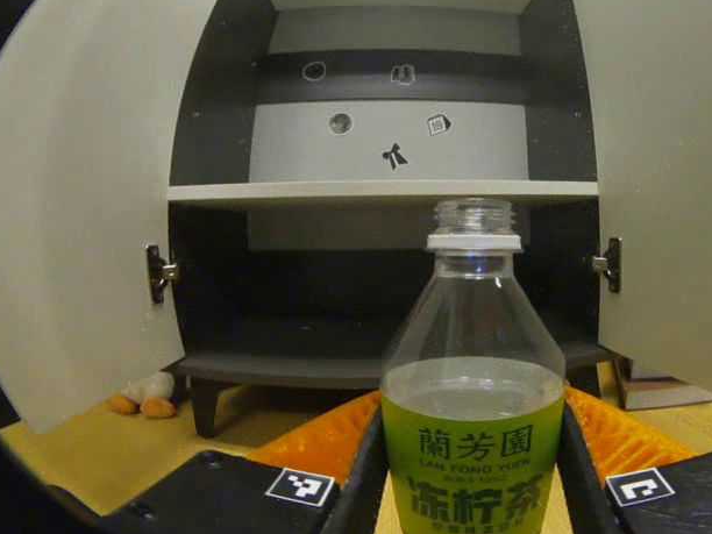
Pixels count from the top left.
| the surface at column 229, row 176 depth value (millimetres) | 521 |
| greater camera distance (the surface at column 207, row 78, the surface at column 374, row 25) | surface at column 374, row 25 |
| distance from camera to the surface at column 456, row 306 (millimetres) | 101 |
| farther item, the surface at column 191, row 298 vs the surface at column 678, row 15 | surface at column 191, row 298 |
| the surface at column 164, row 185 depth (from camera) (millimetres) | 330 |
